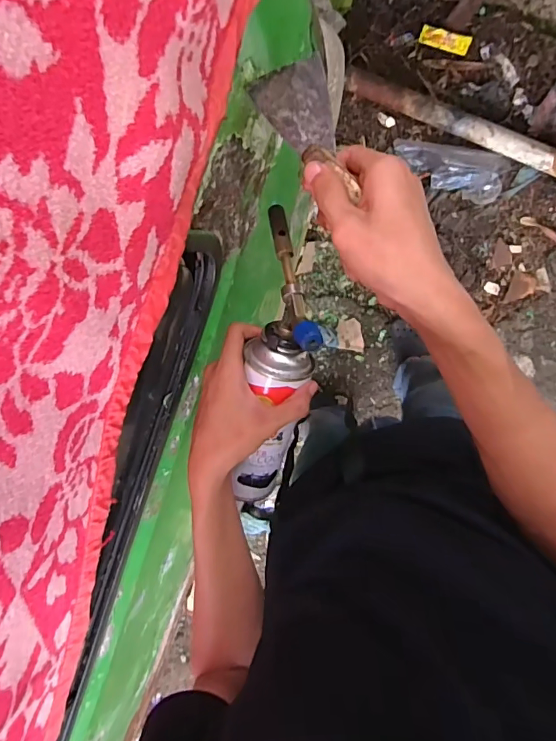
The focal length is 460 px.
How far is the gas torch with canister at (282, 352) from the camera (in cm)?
42.5
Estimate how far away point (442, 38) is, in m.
1.20
